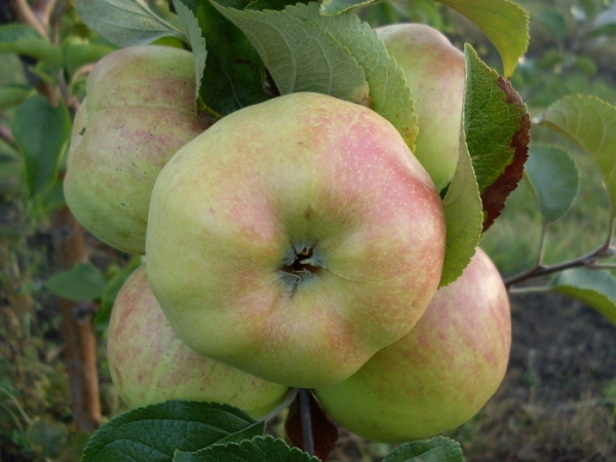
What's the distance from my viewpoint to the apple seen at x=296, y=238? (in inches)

9.6 in

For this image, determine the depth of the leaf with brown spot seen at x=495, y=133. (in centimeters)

25.8 cm

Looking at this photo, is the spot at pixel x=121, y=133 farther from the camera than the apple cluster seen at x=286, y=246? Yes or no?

Yes

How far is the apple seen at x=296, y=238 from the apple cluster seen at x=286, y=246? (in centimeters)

0.3 cm

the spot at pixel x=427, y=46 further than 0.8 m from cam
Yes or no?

No

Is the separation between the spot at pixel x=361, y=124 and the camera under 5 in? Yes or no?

No

